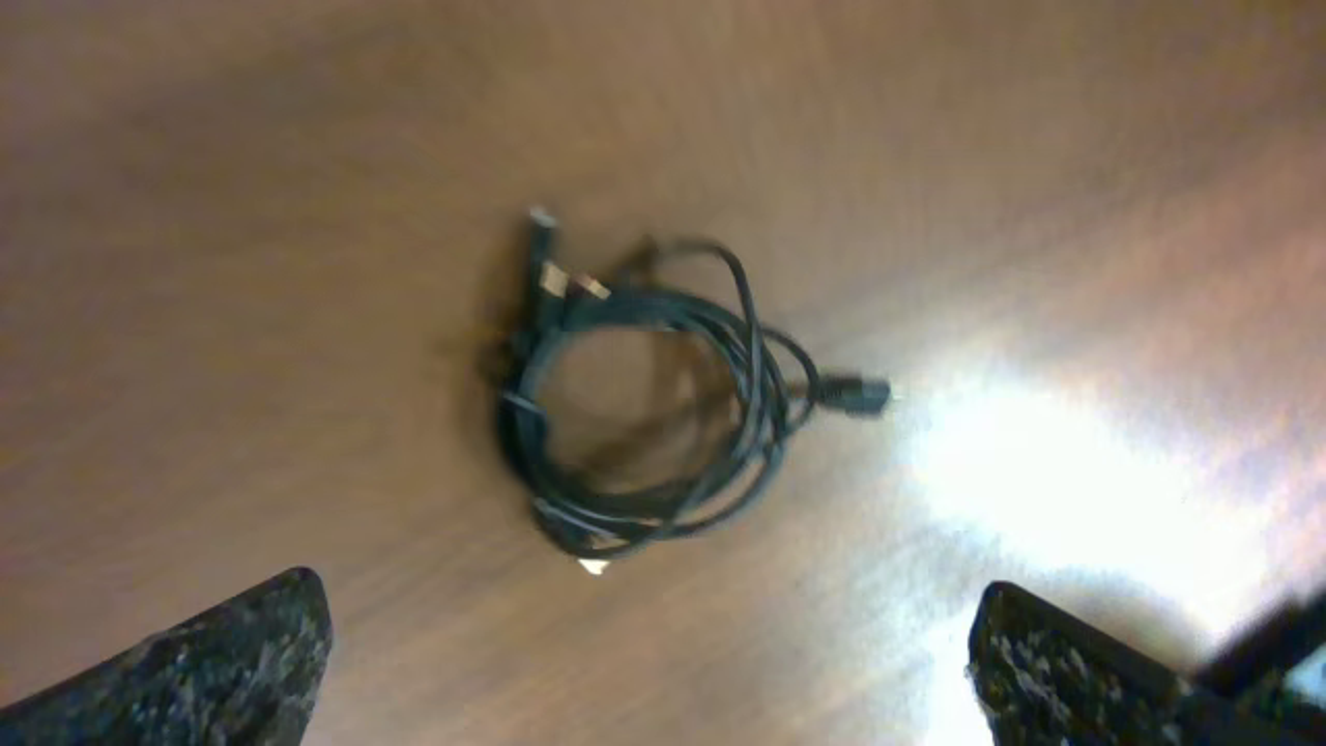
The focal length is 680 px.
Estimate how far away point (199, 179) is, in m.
0.30
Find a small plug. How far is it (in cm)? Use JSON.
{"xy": [854, 394], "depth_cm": 37.7}
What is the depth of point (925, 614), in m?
0.41
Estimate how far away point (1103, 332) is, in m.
0.43
